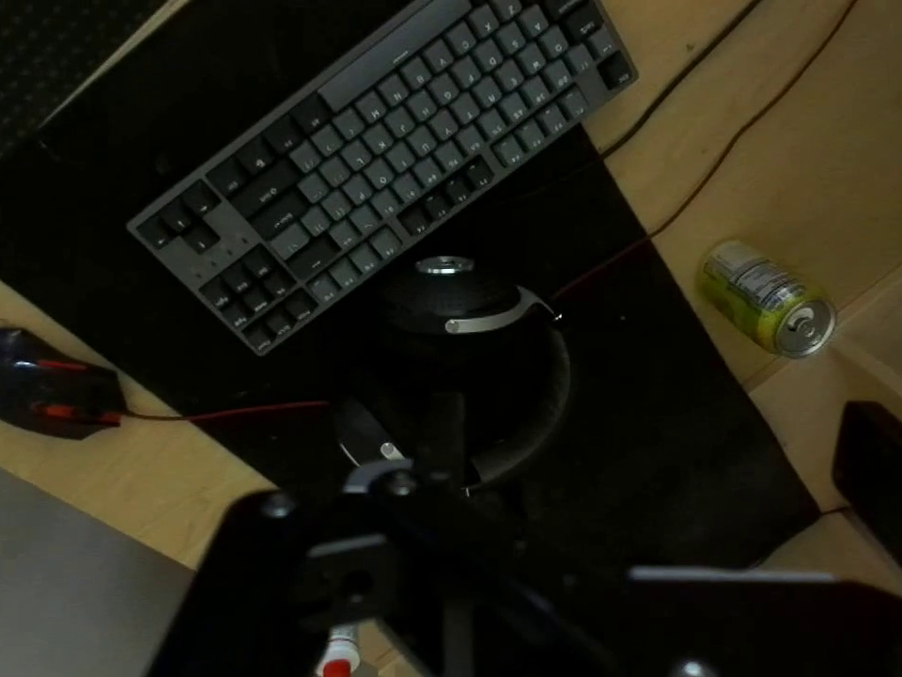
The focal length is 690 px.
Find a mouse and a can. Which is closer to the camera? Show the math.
Mouse: pixel (32, 382), depth ≈ 50.2 cm
Can: pixel (754, 286), depth ≈ 55.7 cm
Compare the depths: 50.2 < 55.7
Closer to the camera: mouse
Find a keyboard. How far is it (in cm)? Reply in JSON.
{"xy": [388, 160], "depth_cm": 48.7}
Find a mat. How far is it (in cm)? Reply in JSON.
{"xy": [660, 405], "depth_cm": 70.4}
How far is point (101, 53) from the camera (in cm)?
44.1
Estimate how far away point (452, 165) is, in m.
0.495
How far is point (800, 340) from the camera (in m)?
0.547
